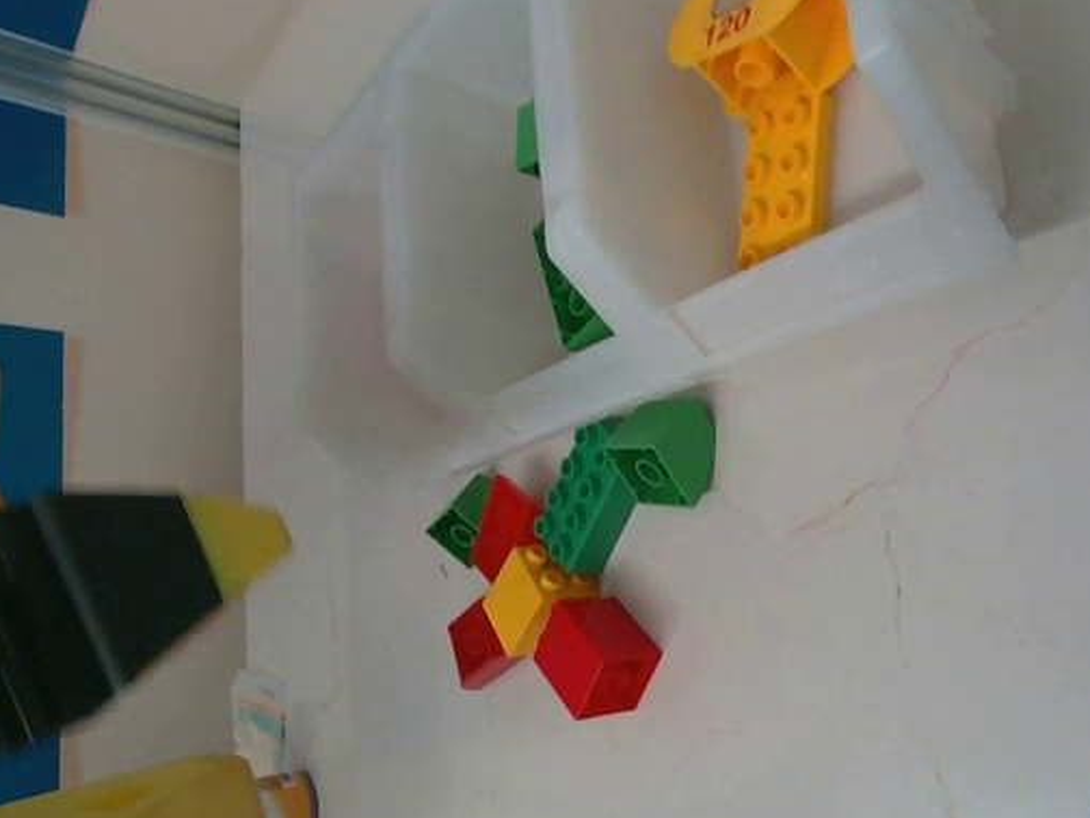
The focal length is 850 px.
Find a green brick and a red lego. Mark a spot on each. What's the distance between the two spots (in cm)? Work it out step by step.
Green brick: at (660, 451), depth ≈ 31.0 cm
Red lego: at (597, 658), depth ≈ 33.2 cm
Offset in the image plane ≈ 8.3 cm
Depth offset = 33.2 - 31.0 = 2.2 cm
Distance = sqrt(offset in the image plane^2 + depth offset^2) = sqrt(8.3^2 + 2.2^2) = 8.6 cm
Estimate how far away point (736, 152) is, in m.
0.312
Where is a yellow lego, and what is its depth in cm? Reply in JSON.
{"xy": [530, 583], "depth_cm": 36.5}
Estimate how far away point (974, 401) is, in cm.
25.1
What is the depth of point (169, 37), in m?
0.743
